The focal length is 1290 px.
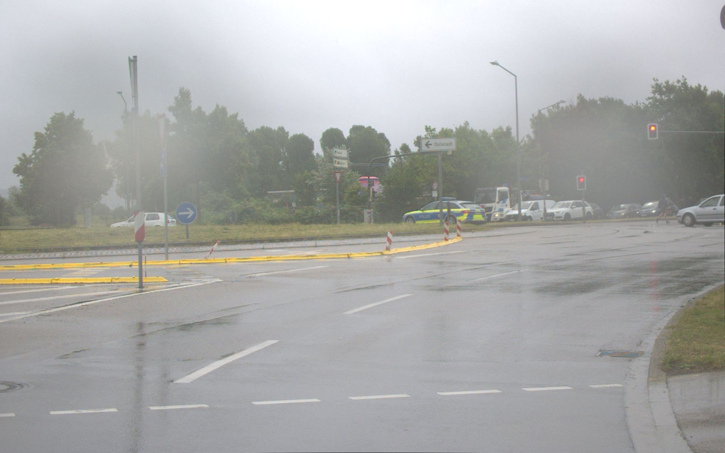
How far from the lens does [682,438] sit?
325 inches

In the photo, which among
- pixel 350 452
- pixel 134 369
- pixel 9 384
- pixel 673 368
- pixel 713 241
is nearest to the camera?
pixel 350 452

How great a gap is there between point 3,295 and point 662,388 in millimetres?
11874

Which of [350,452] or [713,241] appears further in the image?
[713,241]

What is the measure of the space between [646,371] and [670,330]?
131 inches

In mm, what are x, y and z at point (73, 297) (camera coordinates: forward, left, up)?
(18908, 4188, -1095)

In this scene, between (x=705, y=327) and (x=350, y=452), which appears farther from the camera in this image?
(x=705, y=327)

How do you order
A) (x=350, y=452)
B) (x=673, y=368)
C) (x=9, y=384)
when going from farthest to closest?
(x=673, y=368) → (x=9, y=384) → (x=350, y=452)

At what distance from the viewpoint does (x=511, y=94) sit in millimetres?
45003

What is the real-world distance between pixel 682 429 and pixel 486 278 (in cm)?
3720

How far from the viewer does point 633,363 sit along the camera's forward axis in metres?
11.9

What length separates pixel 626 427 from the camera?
8540 millimetres

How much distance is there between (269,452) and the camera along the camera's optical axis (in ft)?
25.1

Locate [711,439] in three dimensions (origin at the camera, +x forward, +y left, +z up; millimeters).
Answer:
(8233, -2234, -1378)

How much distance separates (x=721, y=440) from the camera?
8143 mm

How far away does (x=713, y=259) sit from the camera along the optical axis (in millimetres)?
8537

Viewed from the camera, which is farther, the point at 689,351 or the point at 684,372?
the point at 689,351

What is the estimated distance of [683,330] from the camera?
1321 cm

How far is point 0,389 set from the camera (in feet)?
33.1

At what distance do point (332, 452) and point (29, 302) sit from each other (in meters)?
11.3

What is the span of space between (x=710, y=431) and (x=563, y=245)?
2460cm

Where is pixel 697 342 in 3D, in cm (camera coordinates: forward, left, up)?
(1217, -317, -113)

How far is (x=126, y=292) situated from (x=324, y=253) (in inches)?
445
